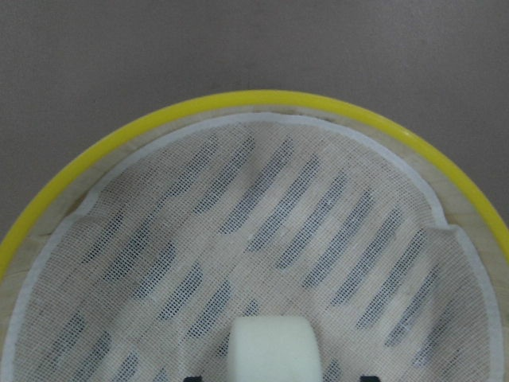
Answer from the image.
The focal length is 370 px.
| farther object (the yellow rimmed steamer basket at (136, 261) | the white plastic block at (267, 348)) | the yellow rimmed steamer basket |
